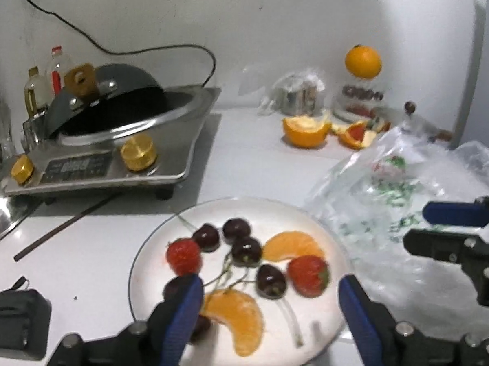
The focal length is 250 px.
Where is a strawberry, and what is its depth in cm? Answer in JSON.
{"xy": [307, 272], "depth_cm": 19.1}
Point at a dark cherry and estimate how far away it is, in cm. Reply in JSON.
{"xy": [235, 227], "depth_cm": 23.3}
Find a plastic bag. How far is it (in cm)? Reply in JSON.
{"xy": [373, 197], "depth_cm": 33.2}
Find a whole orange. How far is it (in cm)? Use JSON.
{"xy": [362, 59], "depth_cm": 48.6}
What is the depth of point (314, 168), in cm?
39.4
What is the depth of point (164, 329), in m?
0.075
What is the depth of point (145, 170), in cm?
24.5
